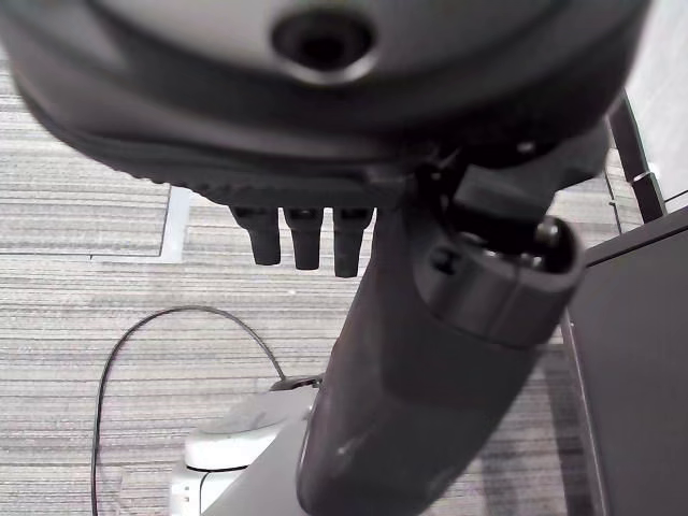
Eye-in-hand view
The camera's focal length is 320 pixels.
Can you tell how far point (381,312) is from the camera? About 2.9 in from the camera.
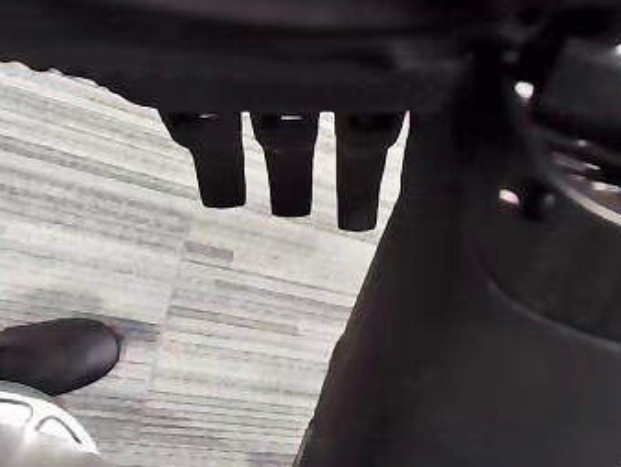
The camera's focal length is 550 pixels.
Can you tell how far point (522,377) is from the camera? About 2.3 in from the camera.
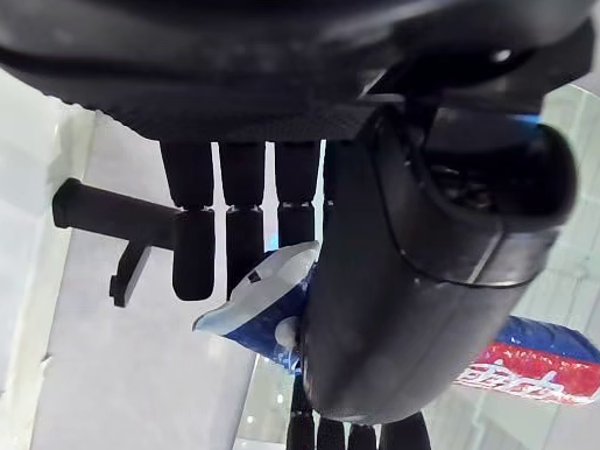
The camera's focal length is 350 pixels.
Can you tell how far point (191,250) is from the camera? About 6.3 in from the camera.
